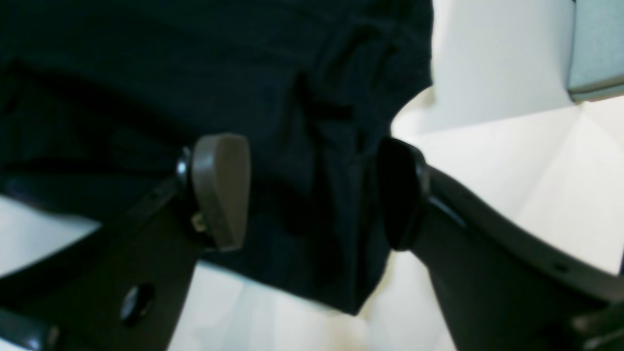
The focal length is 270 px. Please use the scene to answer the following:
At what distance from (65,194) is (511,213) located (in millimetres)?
336

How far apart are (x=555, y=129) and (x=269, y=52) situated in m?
0.262

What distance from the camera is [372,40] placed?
0.683ft

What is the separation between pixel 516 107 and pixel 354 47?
0.154 metres

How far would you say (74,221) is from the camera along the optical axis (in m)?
0.173

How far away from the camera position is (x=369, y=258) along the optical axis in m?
0.204

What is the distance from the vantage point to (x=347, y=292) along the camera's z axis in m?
0.199

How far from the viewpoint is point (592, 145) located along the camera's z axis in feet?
0.822

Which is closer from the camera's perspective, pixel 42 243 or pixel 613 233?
pixel 42 243

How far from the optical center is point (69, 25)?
181 mm

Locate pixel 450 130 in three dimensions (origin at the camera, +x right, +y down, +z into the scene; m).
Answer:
(0.114, -0.038, 0.221)

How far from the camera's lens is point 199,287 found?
0.188m

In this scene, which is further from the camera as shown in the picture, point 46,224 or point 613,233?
point 613,233

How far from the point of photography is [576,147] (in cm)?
24.6

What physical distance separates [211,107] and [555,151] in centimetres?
29.8

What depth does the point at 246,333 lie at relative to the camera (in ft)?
0.629

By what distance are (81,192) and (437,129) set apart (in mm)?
262

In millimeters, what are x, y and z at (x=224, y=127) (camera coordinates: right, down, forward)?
(-61, -33, 184)

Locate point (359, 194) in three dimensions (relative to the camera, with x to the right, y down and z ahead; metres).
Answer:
(0.035, 0.014, 0.199)

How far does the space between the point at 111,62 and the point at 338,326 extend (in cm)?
24.8
